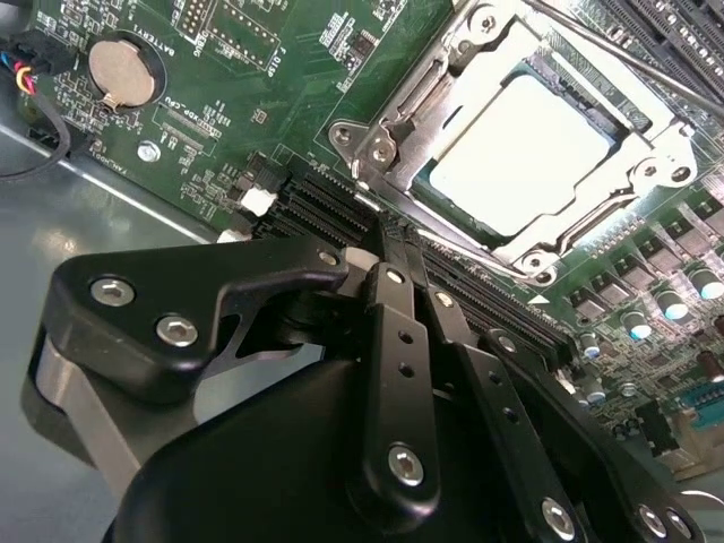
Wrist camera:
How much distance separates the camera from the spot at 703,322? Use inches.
Around 7.1 inches.
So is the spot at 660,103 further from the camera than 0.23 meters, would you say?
No
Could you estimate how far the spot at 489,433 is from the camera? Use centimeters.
It's roughly 7.7 centimeters from the lens.
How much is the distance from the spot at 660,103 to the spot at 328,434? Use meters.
That's roughly 0.132 meters.
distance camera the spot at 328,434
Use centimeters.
Approximately 7.0 centimeters.
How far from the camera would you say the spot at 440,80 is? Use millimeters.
The spot at 440,80 sits about 127 millimeters away.
